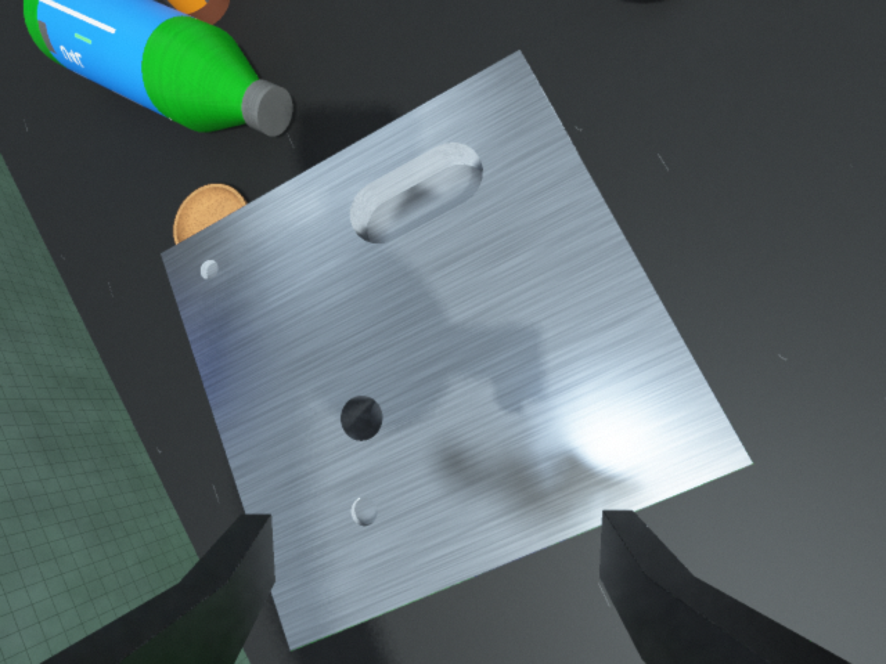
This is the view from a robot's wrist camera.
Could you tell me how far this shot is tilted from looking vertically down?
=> roughly 15°
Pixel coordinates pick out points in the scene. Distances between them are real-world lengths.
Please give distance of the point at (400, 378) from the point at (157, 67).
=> roughly 246 mm
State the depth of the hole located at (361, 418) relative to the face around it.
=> roughly 38 mm
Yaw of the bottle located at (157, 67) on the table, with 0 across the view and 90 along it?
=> roughly 29°
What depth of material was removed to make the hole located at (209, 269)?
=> roughly 5 mm
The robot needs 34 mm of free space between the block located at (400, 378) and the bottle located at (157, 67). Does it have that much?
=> yes
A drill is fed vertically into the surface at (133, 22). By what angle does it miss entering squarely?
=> roughly 9°
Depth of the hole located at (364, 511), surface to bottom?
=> roughly 4 mm
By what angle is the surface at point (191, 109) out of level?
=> roughly 68°
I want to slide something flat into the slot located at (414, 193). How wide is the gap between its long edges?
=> roughly 32 mm
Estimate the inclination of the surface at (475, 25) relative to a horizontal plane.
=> roughly 0°
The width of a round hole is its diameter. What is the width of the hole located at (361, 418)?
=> roughly 21 mm
